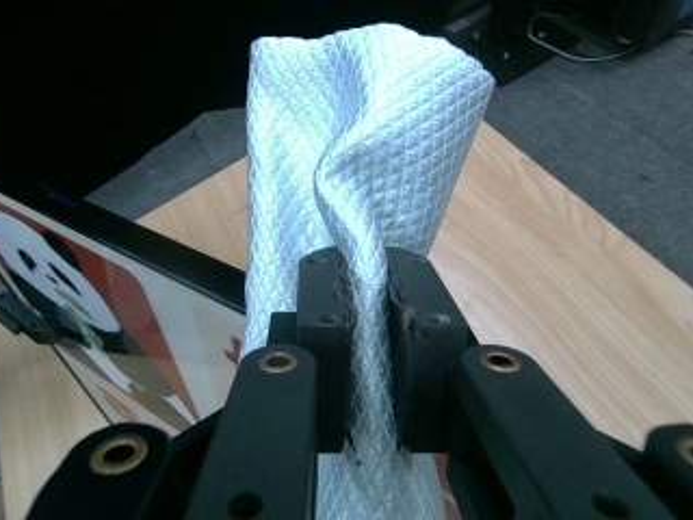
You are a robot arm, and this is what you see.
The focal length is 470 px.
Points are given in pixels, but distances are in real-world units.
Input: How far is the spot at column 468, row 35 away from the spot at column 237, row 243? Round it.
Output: As the crow flies, the spot at column 468, row 35 to the spot at column 237, row 243 is 137 centimeters.
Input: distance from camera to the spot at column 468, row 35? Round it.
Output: The camera sees the spot at column 468, row 35 at a depth of 155 centimeters.
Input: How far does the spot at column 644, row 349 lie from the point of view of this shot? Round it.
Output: The spot at column 644, row 349 is at a depth of 38 centimeters.
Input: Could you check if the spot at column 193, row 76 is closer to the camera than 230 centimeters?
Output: yes
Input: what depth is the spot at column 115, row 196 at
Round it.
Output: The range from the camera to the spot at column 115, row 196 is 140 centimeters.
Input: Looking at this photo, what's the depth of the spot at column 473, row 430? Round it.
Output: In camera coordinates, the spot at column 473, row 430 has a depth of 7 centimeters.
